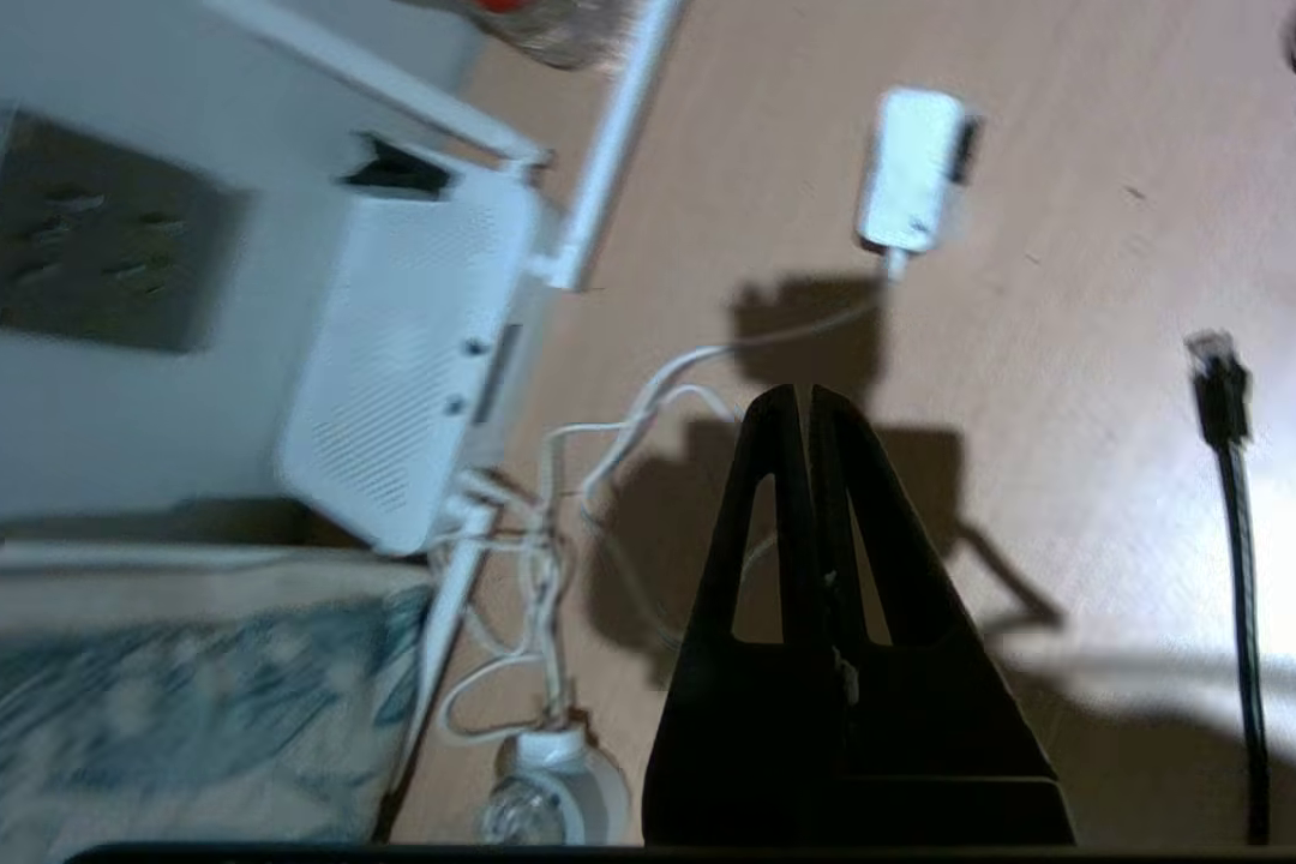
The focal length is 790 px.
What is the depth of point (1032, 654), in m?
0.32
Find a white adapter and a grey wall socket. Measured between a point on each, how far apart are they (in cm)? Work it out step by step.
White adapter: at (913, 174), depth ≈ 30.2 cm
Grey wall socket: at (93, 247), depth ≈ 32.3 cm
Difference in the image plane ≈ 33.6 cm
Depth difference = 32.3 - 30.2 = 2.1 cm
Distance = sqrt(difference in the image plane^2 + depth difference^2) = sqrt(33.6^2 + 2.1^2) = 33.7 cm
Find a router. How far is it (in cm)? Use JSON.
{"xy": [403, 372], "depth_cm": 41.6}
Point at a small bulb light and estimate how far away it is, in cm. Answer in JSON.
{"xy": [549, 791], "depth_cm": 36.6}
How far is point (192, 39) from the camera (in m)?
0.32
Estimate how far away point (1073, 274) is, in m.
0.32
